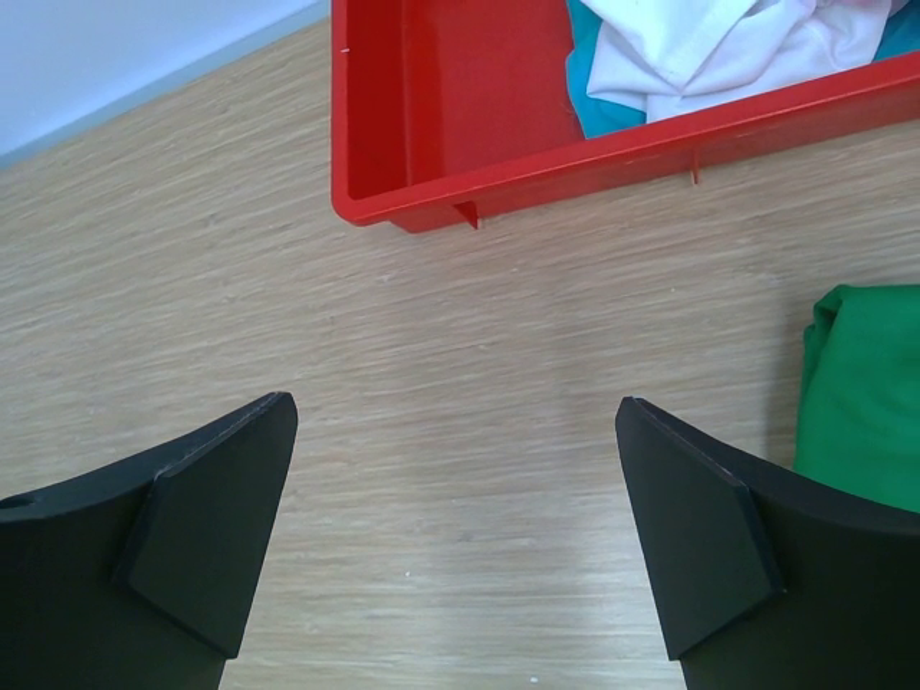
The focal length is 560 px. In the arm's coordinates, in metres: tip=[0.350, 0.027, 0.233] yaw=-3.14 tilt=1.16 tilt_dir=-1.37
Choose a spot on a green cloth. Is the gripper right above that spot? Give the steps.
Green cloth: at (857, 439)
Spot straight below the gripper: (602, 452)
Gap right in the picture ≈ 0.124 m
Gap up in the picture ≈ 0.002 m
Picture right, in the arm's axes = (cos(yaw), sin(yaw)) = (cos(-3.14), sin(-3.14)) = (-1.000, -0.002)
Picture up, in the arm's axes = (-sin(yaw), cos(yaw)) = (0.002, -1.000)
Move = gap right · picture right + gap up · picture up = 0.124 · (-1.000, -0.002) + 0.002 · (0.002, -1.000) = (-0.124, -0.002) m
Goal = tip + move = (0.350, 0.027) + (-0.124, -0.002) = (0.226, 0.025) m
Distance to move = √((-0.124)² + (-0.002)²) = 0.124 m
Lined up (within 0.02 m)? 0.124 ≥ 0.02, so no
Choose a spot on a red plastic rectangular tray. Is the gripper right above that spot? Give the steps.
Red plastic rectangular tray: at (454, 125)
Spot straight below the gripper: (602, 452)
Gap right in the picture ≈ -0.096 m
Gap up in the picture ≈ 0.246 m
Picture right, in the arm's axes = (cos(yaw), sin(yaw)) = (cos(-3.14), sin(-3.14)) = (-1.000, -0.002)
Picture up, in the arm's axes = (-sin(yaw), cos(yaw)) = (0.002, -1.000)
Move = gap right · picture right + gap up · picture up = -0.096 · (-1.000, -0.002) + 0.246 · (0.002, -1.000) = (0.096, -0.246) m
Goal = tip + move = (0.350, 0.027) + (0.096, -0.246) = (0.446, -0.219) m
Distance to move = √(0.096² + (-0.246)²) = 0.264 m
Lined up (within 0.02 m)? 0.264 ≥ 0.02, so no
